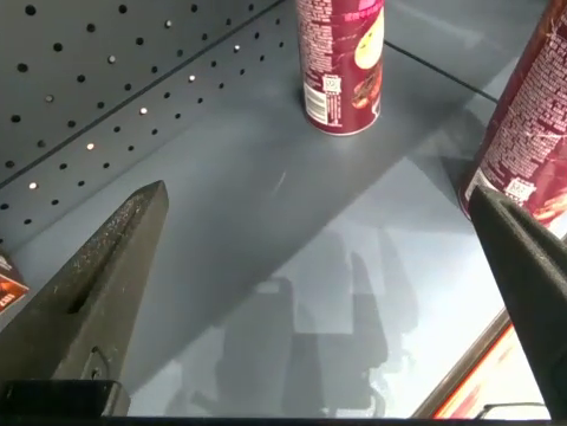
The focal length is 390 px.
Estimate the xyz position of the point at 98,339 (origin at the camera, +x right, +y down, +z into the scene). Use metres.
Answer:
(-0.038, 0.026, 0.080)

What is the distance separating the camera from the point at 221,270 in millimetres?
273

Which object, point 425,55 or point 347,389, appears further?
point 425,55

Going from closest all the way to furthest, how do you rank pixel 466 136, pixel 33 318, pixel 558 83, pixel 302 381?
pixel 33 318
pixel 558 83
pixel 302 381
pixel 466 136

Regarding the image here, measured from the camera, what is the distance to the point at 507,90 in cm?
20.4

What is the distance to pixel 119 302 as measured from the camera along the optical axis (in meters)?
0.090

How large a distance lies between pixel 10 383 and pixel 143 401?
7.68 inches

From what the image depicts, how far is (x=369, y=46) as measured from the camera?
0.260 meters

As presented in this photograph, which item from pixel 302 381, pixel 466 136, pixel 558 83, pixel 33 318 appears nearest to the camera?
pixel 33 318

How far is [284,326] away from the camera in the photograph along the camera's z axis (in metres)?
0.249

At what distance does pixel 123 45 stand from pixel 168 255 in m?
0.151

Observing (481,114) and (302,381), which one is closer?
(302,381)

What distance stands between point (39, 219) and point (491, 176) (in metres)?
0.324

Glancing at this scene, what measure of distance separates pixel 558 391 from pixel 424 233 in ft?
0.644

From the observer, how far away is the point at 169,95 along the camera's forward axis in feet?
1.051

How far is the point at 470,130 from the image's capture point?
0.317 m

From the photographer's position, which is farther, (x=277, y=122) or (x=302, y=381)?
(x=277, y=122)

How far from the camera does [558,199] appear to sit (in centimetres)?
22.1

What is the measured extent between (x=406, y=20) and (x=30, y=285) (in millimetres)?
426

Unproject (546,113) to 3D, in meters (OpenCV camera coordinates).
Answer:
(0.125, -0.047, 0.182)

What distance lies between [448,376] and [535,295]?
15.8cm

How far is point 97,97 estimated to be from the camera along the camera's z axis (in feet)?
0.925

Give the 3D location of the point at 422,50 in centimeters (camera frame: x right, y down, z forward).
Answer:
(13.6, -15.9, 37.8)
